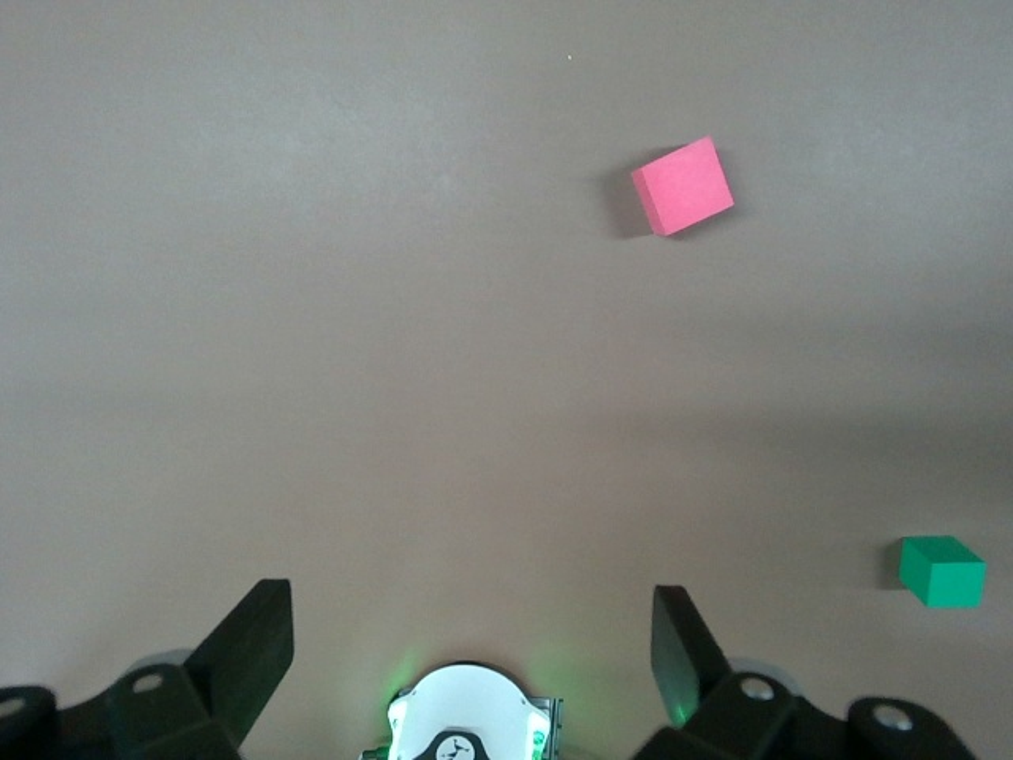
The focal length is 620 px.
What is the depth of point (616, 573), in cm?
65.9
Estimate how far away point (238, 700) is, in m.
0.123
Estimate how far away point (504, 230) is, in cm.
57.1
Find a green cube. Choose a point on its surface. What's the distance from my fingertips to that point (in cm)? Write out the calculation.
Where the fingertips would meet: pixel (472, 618), depth ≈ 16.4 cm
Green cube: pixel (940, 570), depth ≈ 58.1 cm
Forward = object depth - fingertip depth = 58.1 - 16.4 = 41.7 cm
Right of the fingertips ≈ 42.1 cm
Down from the fingertips ≈ 11.4 cm
Distance = √(forward² + right² + down²) = √(41.7² + 42.1² + 11.4²) = 60.3 cm
